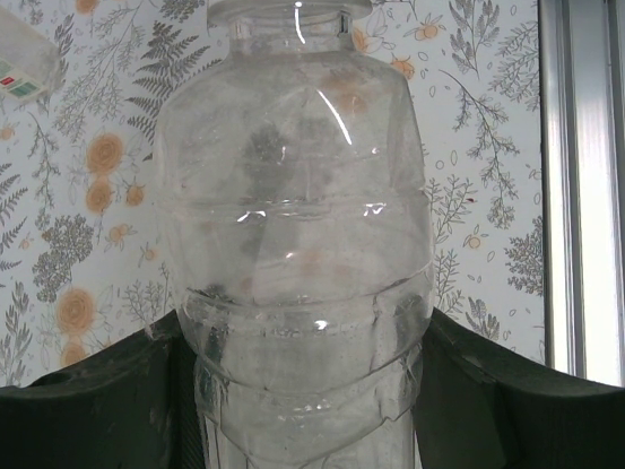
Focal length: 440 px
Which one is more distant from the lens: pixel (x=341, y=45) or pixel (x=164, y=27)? The more distant is pixel (x=164, y=27).
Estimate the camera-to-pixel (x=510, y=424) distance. 6.4 cm.
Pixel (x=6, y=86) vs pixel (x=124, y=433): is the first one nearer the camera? no
